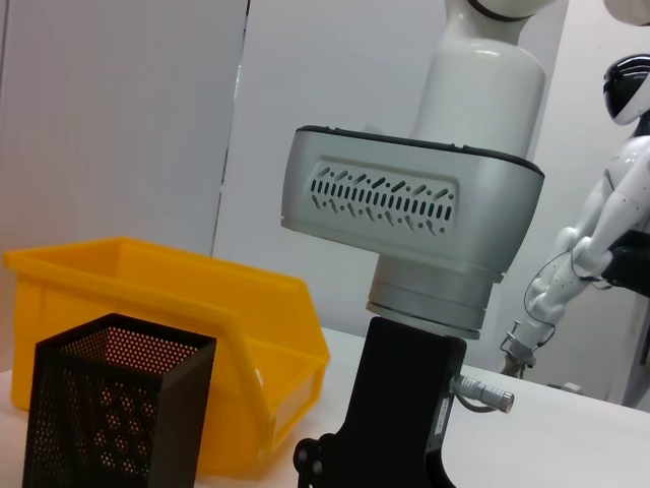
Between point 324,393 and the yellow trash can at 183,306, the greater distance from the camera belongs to point 324,393.
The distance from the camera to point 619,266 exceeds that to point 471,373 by 115.3 cm.
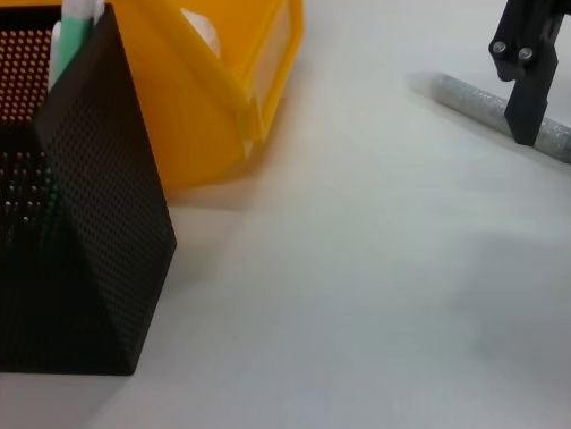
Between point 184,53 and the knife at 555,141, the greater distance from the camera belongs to the knife at 555,141.
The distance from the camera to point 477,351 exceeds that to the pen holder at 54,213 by 4.5 cm.
